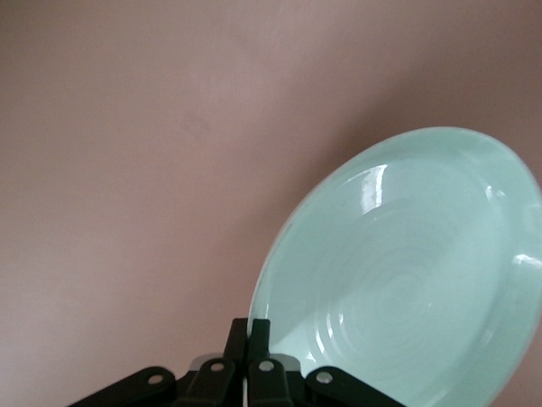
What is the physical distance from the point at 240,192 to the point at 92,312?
0.290 metres

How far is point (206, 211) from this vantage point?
1.314 feet

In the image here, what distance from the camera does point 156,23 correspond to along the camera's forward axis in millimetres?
326

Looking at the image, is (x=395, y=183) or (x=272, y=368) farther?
(x=395, y=183)

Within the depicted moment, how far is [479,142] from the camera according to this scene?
6.03 inches

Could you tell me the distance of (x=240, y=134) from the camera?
14.19 inches

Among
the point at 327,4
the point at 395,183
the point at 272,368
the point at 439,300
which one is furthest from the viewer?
the point at 327,4

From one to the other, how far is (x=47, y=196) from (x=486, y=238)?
0.449 meters

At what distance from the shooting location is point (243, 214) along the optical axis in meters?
0.396

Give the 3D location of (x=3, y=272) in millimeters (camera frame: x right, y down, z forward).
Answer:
(-367, 95, 474)

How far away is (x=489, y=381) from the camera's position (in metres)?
0.193

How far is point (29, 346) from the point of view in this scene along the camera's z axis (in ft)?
1.736

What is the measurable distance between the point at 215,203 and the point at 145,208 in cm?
8.5

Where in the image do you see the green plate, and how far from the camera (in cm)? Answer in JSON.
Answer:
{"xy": [408, 276], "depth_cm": 17.6}

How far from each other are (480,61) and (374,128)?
105 millimetres

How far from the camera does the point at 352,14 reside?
0.306 m

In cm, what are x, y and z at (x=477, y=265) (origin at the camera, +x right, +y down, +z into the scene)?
(11.1, 3.3, 18.5)

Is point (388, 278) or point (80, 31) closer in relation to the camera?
point (388, 278)
